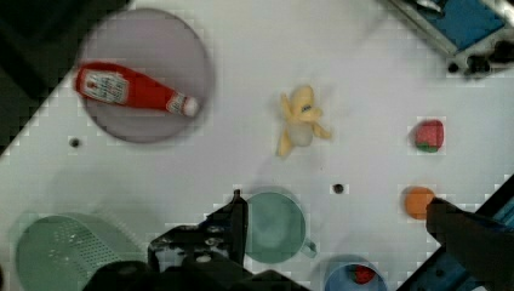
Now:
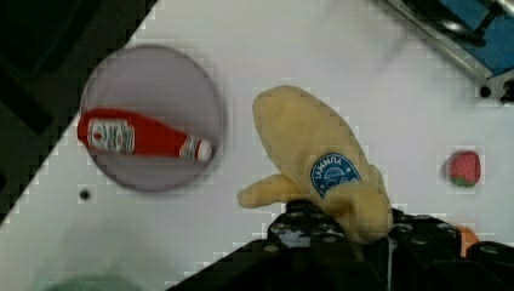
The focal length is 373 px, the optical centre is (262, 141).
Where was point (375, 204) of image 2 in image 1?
moved
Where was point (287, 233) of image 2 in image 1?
on the gripper
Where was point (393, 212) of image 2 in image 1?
on the gripper
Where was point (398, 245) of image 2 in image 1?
on the gripper
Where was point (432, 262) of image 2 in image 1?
on the gripper
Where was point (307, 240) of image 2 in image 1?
on the gripper
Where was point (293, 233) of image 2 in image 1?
on the gripper
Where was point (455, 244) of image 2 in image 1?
on the gripper
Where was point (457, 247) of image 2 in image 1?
on the gripper
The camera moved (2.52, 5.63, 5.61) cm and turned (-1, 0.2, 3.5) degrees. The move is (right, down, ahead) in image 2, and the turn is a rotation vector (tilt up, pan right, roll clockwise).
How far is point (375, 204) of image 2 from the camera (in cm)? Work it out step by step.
In image 1: it moved, so can't triangulate
Estimated depth ~ 13.8 cm
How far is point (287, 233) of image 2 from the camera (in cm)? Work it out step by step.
In image 1: it moves with the camera, so can't triangulate
Estimated depth ~ 11.9 cm
